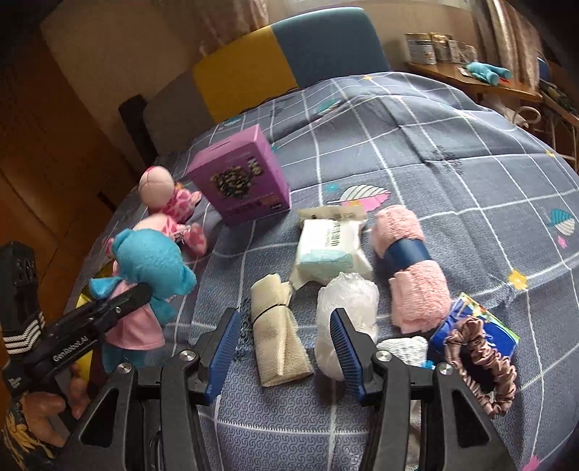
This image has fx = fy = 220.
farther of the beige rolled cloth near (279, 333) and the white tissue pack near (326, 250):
the white tissue pack
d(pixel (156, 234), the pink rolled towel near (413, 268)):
229 millimetres
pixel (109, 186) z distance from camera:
1038 millimetres
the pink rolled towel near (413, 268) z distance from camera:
159 millimetres
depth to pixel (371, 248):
226 millimetres
